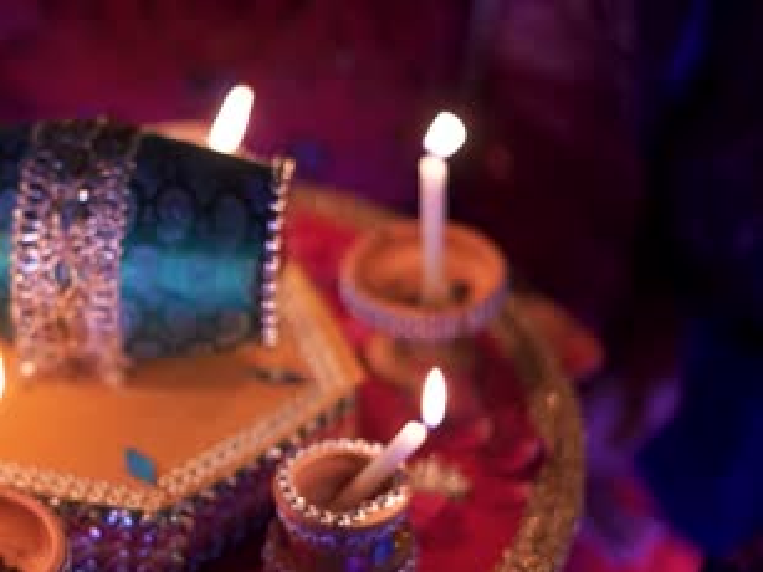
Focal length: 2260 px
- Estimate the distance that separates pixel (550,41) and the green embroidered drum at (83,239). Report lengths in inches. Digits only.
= 13.1
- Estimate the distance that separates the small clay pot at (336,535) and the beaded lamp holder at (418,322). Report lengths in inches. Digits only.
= 4.8
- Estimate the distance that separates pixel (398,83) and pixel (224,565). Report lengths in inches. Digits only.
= 13.8
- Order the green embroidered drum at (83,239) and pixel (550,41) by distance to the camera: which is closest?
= green embroidered drum at (83,239)
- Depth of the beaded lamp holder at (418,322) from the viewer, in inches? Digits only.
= 33.3
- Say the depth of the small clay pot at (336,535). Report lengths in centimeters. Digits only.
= 75.4
